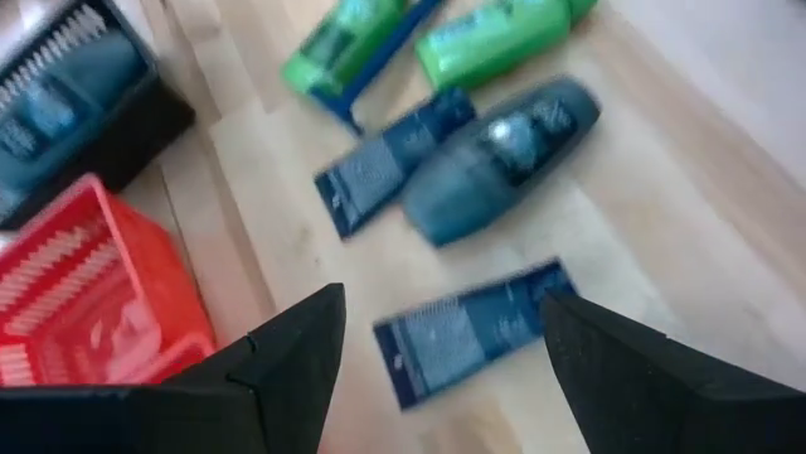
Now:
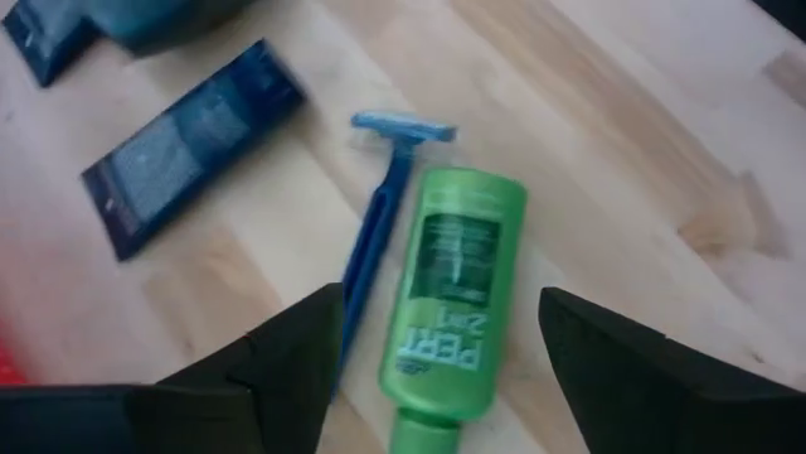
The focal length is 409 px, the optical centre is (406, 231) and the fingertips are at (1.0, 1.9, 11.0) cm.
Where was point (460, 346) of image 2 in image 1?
out of view
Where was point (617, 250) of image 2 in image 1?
out of view
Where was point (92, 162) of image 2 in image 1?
[382, 314]
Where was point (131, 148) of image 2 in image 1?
[422, 322]
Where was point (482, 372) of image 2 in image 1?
out of view
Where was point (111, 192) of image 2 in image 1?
[400, 351]
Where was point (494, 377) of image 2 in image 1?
out of view
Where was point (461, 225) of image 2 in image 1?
out of view
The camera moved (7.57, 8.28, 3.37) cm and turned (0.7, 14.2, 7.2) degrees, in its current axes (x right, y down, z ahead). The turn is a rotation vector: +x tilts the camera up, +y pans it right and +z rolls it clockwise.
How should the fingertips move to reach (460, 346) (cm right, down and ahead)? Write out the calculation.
In image 1: out of view, so can't triangulate
Estimated depth ≈ 12.7 cm
Right of the camera = (x - centre x) · depth / focal length = (460 - 406) · 12.7 / 409 = 1.7 cm
Down from the camera = (y - centre y) · depth / focal length = (346 - 231) · 12.7 / 409 = 3.6 cm
From the fingertips = (right, down, depth) - fingertips = (1.7, 3.6, 12.7) - (1.0, 1.9, 11.0) = (0.7, 1.7, 1.7) cm
Between the fingers? no
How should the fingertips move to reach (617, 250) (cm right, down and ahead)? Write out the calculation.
In image 1: out of view, so can't triangulate
Estimated depth ≈ 15.5 cm
Right of the camera = (x - centre x) · depth / focal length = (617 - 406) · 15.5 / 409 = 8.0 cm
Down from the camera = (y - centre y) · depth / focal length = (250 - 231) · 15.5 / 409 = 0.7 cm
From the fingertips = (right, down, depth) - fingertips = (8.0, 0.7, 15.5) - (1.0, 1.9, 11.0) = (7.0, -1.2, 4.5) cm
Between the fingers? no
